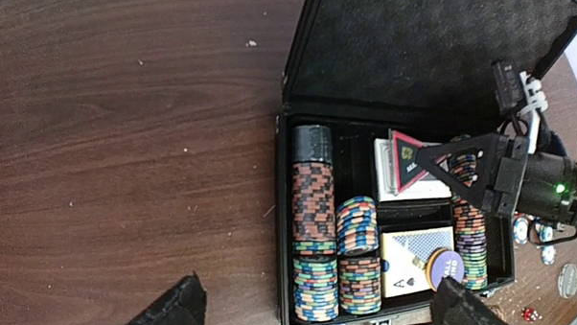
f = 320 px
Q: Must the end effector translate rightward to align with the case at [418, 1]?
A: yes
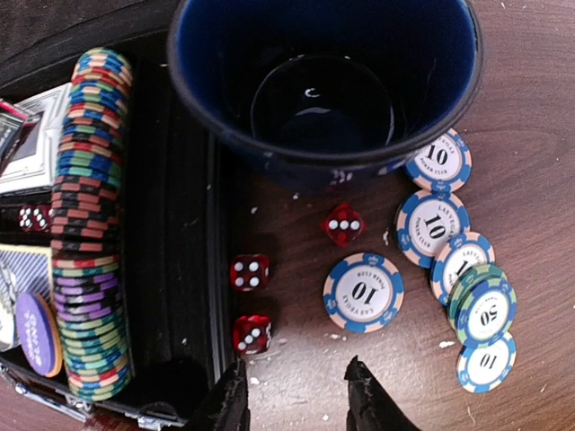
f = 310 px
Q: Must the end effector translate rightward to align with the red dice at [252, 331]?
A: no
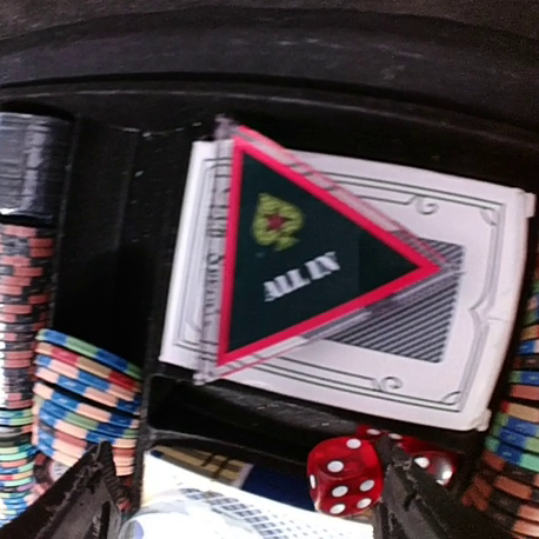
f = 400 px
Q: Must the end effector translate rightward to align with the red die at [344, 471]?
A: yes
